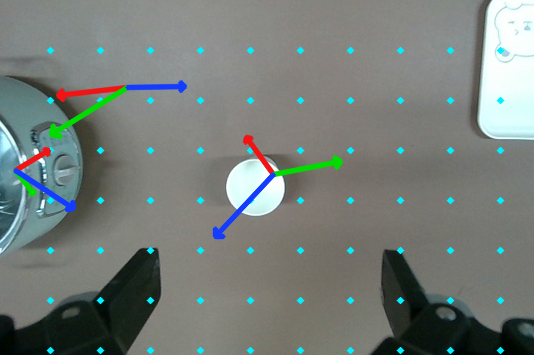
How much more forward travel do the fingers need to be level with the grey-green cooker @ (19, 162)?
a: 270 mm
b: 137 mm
a: 270 mm
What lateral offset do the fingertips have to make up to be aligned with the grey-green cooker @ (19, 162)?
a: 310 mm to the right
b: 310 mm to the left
b: 310 mm to the left
